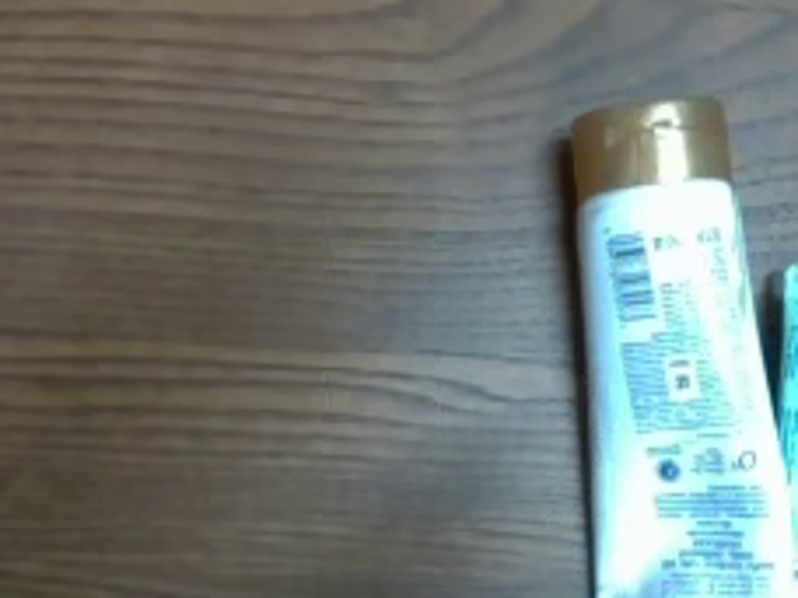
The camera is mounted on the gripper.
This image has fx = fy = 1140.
What is the true length of the gold cap, not its size in pixels? Answer: 4.6cm
Tell me the width of the gold cap in the real world. Answer: 2.5cm
Depth reading at the gold cap? Answer: 33.1cm
